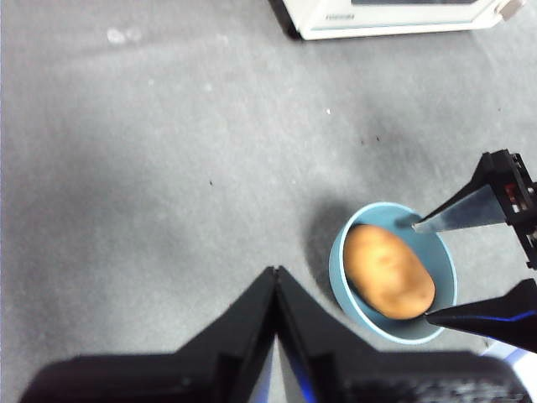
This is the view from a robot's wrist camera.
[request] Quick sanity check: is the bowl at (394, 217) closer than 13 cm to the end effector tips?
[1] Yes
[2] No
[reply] 2
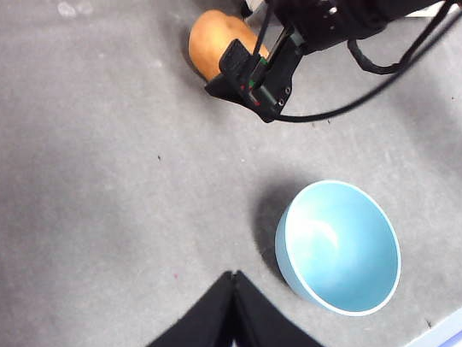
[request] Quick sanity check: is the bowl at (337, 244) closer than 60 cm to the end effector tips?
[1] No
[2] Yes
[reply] 2
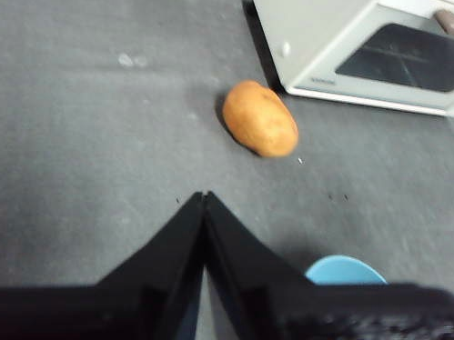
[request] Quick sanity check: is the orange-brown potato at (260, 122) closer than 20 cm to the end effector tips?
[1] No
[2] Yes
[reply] 1
